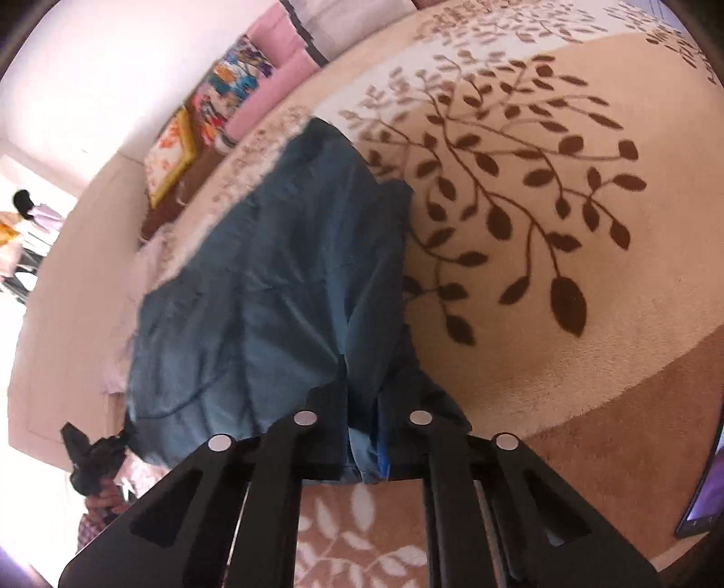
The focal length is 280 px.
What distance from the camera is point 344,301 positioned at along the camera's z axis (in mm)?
151

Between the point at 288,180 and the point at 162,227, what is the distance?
1057 millimetres

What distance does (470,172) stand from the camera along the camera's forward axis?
0.616ft

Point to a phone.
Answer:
(706, 489)

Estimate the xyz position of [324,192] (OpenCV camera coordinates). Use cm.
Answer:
(-2.7, -8.0, 20.4)

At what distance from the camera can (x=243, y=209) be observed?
0.26 metres

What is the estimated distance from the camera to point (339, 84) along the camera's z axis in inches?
17.10

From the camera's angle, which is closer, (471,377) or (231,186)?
(471,377)

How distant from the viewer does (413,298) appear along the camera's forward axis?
18.3 cm

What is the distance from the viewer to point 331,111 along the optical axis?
386mm

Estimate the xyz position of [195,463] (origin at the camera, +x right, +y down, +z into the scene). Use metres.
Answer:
(-0.044, 0.045, 0.056)

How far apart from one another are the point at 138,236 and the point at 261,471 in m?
1.44

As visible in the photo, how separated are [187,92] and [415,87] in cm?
140.7

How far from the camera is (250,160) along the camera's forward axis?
1.807 ft

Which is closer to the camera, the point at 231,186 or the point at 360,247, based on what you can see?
the point at 360,247

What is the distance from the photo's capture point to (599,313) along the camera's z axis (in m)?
0.11

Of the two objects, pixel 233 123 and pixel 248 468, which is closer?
pixel 248 468

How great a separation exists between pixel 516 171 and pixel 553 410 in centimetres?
15.9
